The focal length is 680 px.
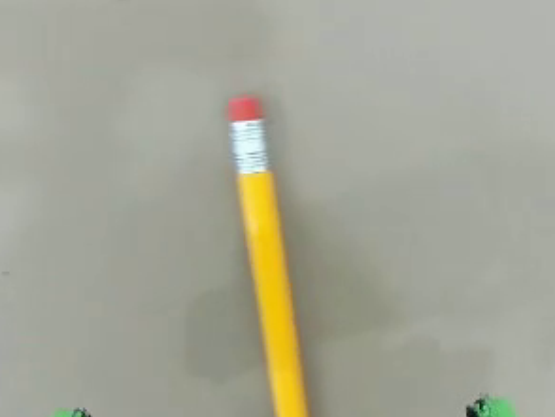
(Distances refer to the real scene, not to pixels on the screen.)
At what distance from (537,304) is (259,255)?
0.249ft

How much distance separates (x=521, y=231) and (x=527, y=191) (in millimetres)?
10

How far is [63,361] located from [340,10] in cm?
11.4

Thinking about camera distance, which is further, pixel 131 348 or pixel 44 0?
pixel 131 348

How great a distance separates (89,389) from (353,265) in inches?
3.07

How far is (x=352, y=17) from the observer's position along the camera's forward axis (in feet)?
0.509

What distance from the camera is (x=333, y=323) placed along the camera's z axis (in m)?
0.172

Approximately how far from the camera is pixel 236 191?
16.4 centimetres

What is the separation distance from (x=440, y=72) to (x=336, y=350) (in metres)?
0.075

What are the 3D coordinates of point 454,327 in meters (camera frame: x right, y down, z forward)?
(0.046, 0.031, 0.173)

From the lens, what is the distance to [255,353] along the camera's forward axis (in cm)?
17.3

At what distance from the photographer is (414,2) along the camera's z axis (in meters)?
0.154

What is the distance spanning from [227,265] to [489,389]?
0.080 meters

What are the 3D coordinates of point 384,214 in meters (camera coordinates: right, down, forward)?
(0.026, 0.001, 0.166)

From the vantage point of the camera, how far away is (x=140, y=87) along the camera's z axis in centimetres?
15.7

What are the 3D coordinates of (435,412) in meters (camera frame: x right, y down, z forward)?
(0.044, 0.056, 0.179)

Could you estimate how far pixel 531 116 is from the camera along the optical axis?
6.34 inches

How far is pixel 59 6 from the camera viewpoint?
152mm

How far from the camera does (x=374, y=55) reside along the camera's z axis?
0.157 meters
